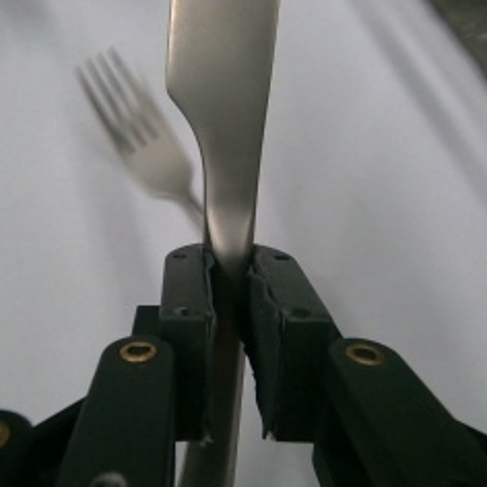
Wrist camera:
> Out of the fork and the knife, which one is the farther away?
Comparing the knife and the fork, the more distant object is the fork.
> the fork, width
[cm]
The fork has a width of 2.4 cm.
